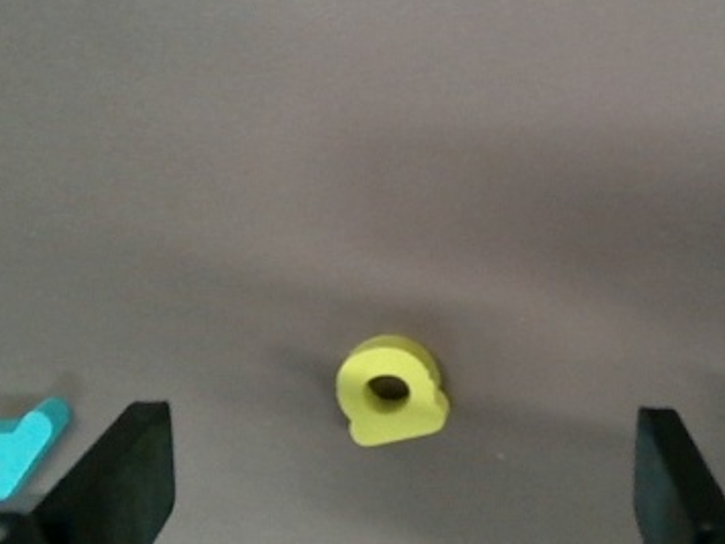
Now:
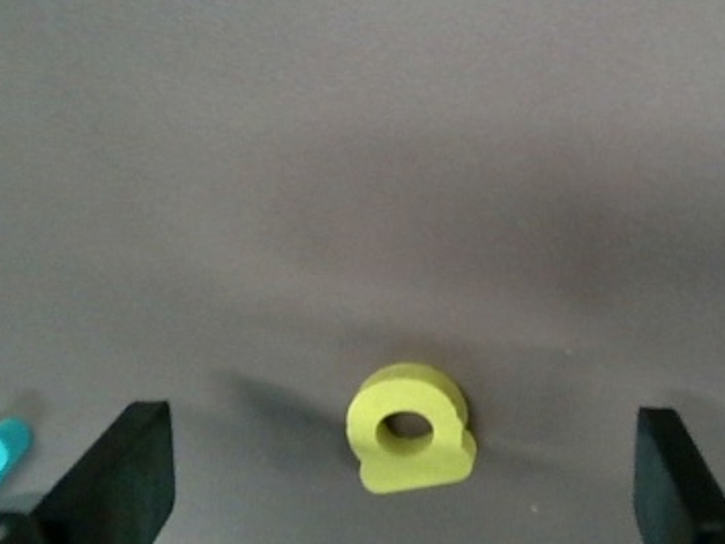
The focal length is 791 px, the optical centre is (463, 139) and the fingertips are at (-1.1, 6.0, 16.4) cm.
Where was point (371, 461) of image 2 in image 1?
[358, 418]
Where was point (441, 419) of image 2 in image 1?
[416, 382]
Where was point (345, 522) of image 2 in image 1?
[340, 470]
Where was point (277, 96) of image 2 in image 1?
[266, 114]
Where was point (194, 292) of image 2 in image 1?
[203, 279]
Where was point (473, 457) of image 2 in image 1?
[446, 412]
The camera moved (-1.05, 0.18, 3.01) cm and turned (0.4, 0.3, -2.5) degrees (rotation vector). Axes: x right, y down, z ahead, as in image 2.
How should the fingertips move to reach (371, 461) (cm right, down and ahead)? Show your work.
Match in image 1: (358, 418)
Lens distortion: small
Without the rotation = (358, 418) rotated by (-0.4, -0.3, 2.5) degrees = (341, 419)
Disparity in y = 419 - 461 = -42 px
Pixels from centre = 419 - 139 = 280 px
Depth = (focal length * move down - pixels from centre * move ahead) / disparity = (791 * 0.18 - 280 * 3.01) / (-42) = (142.38 - 842.8) / (-42) = -700.42 / (-42) = 16.7 cm
Right of the camera = (x - centre x) * depth / focal length = (371 - 463) * 16.7 / 791 = -1.9 cm
Down from the camera = (y - centre y) * depth / focal length = (461 - 139) * 16.7 / 791 = 6.8 cm
Offset = (right, down, depth) - fingertips = (-1.9, 6.8, 16.7) - (-1.1, 6.0, 16.4) = (-0.8, 0.8, 0.3) cm
Would the fingertips close on that exact spot? yes
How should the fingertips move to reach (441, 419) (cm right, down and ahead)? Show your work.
Match in image 1: (416, 382)
Lens distortion: small
Without the rotation = (416, 382) rotated by (-0.4, -0.3, 2.5) degrees = (401, 386)
Disparity in x = 401 - 441 = -40 px
Pixels from centre = 401 - 463 = -62 px
Depth = (focal length * move right - pixels from centre * move ahead) / disparity = (791 * (-1.05) - (-62) * 3.01) / (-40) = (-830.55 - (-186.62)) / (-40) = -643.93 / (-40) = 16.1 cm
Right of the camera = (x - centre x) * depth / focal length = (441 - 463) * 16.1 / 791 = -0.4 cm
Down from the camera = (y - centre y) * depth / focal length = (419 - 139) * 16.1 / 791 = 5.7 cm
Offset = (right, down, depth) - fingertips = (-0.4, 5.7, 16.1) - (-1.1, 6.0, 16.4) = (0.7, -0.3, -0.3) cm
Would the fingertips close on that exact spot? yes
